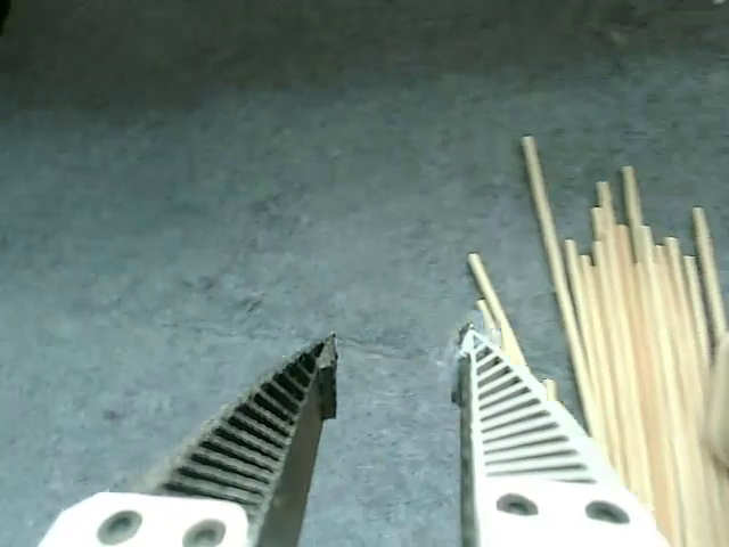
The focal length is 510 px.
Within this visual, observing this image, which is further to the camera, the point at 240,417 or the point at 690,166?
the point at 690,166

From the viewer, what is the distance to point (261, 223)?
1.153ft

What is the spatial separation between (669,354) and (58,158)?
44.0 cm

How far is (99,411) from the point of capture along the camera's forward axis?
343mm

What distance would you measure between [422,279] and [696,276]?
152 millimetres

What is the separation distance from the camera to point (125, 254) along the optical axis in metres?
0.37

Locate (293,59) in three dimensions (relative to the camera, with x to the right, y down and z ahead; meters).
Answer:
(-0.053, -0.157, 0.379)

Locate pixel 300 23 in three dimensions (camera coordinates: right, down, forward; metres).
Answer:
(-0.048, -0.187, 0.386)

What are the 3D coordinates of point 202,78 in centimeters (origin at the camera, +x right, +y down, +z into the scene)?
(-12.4, -14.9, 39.3)

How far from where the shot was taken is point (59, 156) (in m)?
0.40

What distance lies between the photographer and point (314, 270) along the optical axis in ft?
1.10

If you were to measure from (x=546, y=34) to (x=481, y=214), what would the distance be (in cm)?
13.3

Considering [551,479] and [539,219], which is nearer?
[551,479]

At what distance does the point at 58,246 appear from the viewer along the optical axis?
15.04 inches

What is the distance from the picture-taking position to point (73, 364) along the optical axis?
35.5 centimetres

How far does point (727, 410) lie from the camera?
26.0 centimetres

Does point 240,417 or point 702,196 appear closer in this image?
point 240,417

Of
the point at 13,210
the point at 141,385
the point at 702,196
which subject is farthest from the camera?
the point at 13,210

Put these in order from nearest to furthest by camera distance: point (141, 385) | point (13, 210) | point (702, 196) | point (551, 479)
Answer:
point (551, 479)
point (702, 196)
point (141, 385)
point (13, 210)

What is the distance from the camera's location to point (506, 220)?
12.44 inches

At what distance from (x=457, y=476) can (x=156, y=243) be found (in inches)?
9.94

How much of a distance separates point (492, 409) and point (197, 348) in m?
0.27
